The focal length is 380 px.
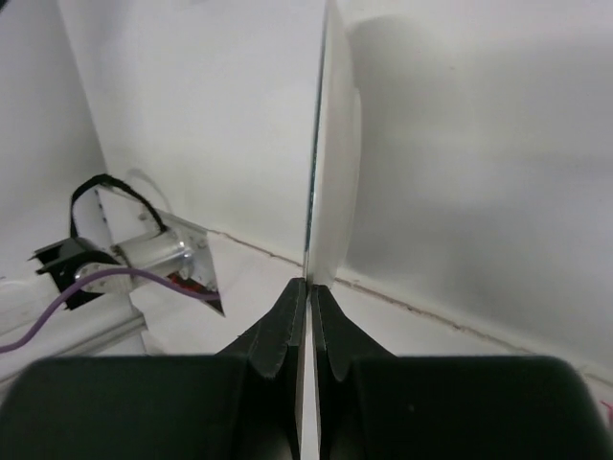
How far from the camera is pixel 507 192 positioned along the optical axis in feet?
0.67

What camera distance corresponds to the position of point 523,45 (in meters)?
0.18

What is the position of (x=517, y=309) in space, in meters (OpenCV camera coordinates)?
(0.122, 0.044, 0.223)

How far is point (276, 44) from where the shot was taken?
0.29 meters

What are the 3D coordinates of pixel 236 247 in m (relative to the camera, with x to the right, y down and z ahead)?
(-0.087, 0.015, 0.425)

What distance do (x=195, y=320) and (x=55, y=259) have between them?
22.8cm

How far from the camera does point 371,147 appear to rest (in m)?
0.26

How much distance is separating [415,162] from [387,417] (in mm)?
222

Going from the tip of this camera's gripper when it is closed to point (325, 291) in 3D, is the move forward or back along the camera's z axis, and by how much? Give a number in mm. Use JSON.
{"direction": "back", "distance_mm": 23}

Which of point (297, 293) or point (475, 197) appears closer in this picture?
point (297, 293)

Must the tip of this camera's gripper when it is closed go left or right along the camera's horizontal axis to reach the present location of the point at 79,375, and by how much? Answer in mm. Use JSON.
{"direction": "left", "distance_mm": 18}

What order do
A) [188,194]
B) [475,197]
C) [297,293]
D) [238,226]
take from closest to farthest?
[297,293] < [475,197] < [238,226] < [188,194]

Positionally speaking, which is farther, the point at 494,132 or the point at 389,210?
the point at 389,210

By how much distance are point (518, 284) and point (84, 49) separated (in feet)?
2.12

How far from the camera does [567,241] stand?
0.630 feet

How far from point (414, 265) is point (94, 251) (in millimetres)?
372

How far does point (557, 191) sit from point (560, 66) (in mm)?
58

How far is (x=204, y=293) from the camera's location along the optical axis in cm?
51.3

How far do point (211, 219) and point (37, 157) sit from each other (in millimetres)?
471

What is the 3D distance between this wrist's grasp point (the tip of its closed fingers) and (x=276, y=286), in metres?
0.25

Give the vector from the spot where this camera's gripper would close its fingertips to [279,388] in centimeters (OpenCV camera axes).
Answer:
(-0.1, -0.3, -10.5)

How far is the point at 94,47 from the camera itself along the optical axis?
0.53 metres

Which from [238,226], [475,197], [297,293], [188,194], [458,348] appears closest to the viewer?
[297,293]

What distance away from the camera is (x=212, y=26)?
0.33 m

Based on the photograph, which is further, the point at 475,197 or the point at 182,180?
the point at 182,180

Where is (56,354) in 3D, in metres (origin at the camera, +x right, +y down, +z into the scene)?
(-0.512, 0.237, 0.740)

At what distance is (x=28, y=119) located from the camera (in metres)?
0.67
